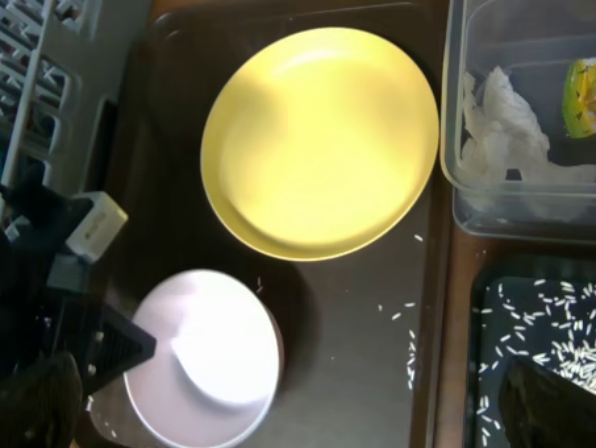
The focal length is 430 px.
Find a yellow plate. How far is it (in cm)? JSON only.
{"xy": [319, 146], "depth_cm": 33.9}
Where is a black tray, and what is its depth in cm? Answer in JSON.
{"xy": [515, 272], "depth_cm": 27.5}
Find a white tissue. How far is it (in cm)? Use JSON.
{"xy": [505, 145], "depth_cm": 27.4}
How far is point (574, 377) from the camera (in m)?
0.254
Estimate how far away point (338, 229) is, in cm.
32.0
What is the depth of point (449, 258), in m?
0.290
